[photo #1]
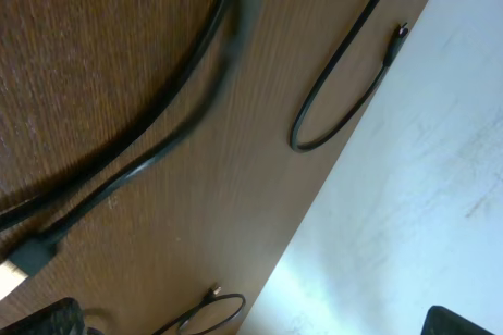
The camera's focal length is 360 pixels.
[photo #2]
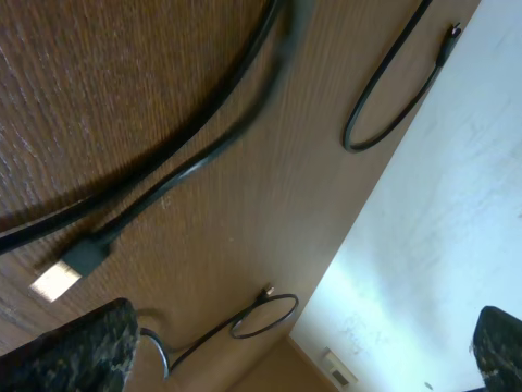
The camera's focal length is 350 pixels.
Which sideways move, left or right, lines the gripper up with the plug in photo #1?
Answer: left
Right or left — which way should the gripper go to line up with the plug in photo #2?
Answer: left
